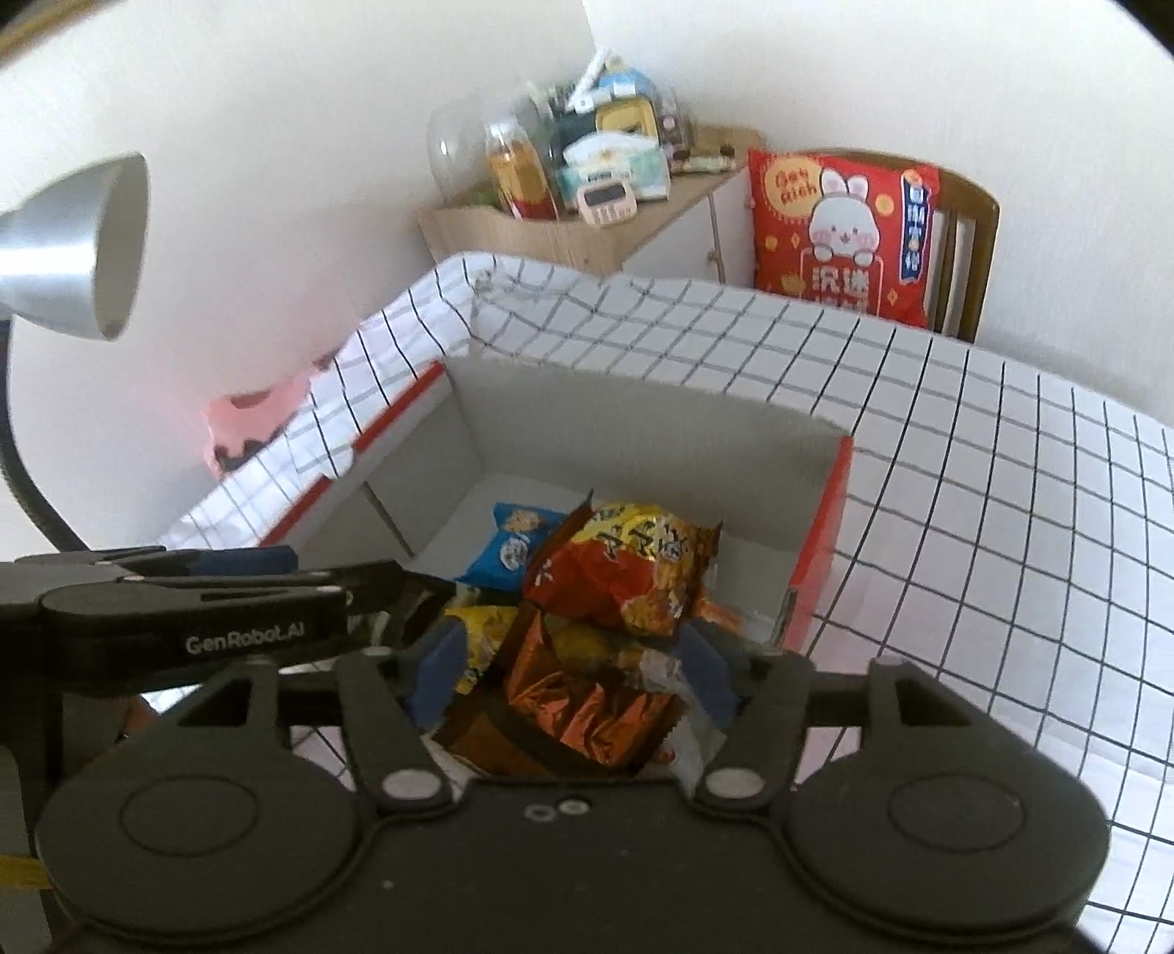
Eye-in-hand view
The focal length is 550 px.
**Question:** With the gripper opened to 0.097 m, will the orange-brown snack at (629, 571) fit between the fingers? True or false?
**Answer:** True.

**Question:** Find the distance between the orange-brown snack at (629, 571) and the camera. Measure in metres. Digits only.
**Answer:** 0.276

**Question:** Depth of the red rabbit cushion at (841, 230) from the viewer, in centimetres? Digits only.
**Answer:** 77.2

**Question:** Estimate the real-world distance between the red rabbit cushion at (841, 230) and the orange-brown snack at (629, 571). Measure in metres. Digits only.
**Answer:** 0.822

